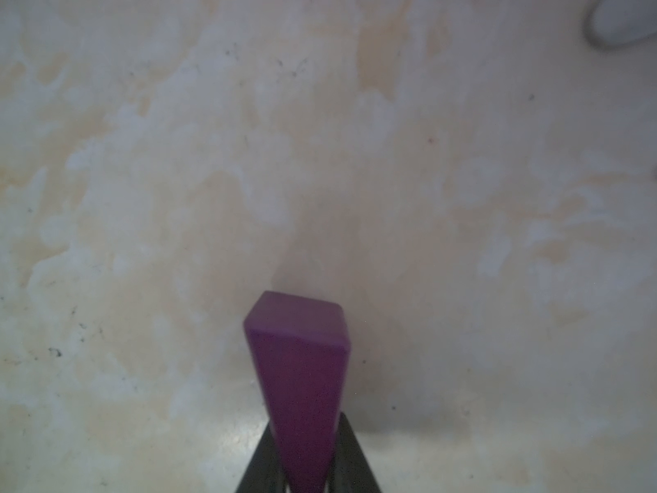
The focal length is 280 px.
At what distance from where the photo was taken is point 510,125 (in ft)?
0.279

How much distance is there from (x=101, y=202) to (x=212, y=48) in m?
0.063

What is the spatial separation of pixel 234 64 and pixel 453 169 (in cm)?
7.5

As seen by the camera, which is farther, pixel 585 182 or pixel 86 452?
pixel 86 452

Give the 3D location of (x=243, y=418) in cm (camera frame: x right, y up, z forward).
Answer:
(-3.2, -6.0, 9.9)

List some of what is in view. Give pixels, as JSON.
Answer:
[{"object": "gripped purple wedge", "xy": [298, 362]}]

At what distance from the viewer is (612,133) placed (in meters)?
0.084

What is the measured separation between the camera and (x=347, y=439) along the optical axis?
0.244ft

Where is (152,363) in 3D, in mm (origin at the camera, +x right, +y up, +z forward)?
(-68, -42, 100)

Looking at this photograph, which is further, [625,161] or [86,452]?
[86,452]

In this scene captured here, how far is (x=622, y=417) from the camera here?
9.0 centimetres

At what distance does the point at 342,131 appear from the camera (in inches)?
3.47

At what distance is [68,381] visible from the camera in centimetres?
10.3

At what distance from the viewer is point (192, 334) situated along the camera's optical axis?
97 mm

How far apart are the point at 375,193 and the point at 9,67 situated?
0.135m

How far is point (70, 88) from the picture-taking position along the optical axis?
0.303 ft

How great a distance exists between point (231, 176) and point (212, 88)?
0.087 ft
